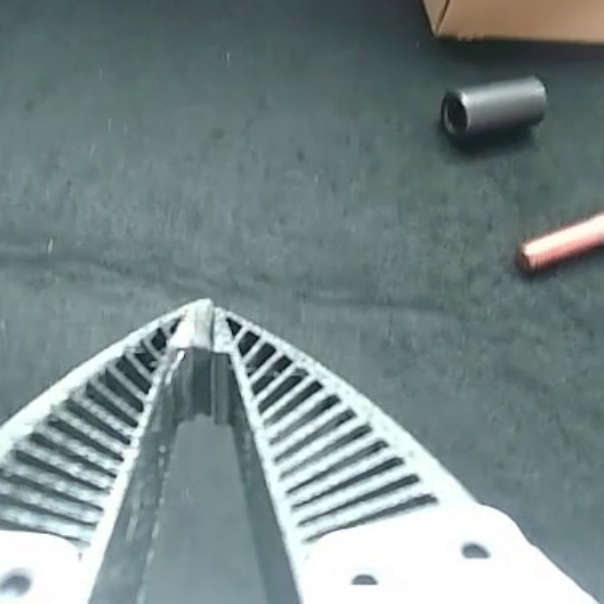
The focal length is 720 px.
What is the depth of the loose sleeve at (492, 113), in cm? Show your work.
Actual size ≈ 3.8 cm
Endpoints: (438, 122), (547, 104)
Size in the image = √((547 − 438)² + (122 − 104)²) = 110 px
Depth = focal length × actual size ÷ size in the image = 720 × 3.8 ÷ 110 = 24.9 cm
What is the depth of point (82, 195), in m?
0.21
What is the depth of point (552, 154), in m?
0.26
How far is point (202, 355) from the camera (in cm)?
11.9
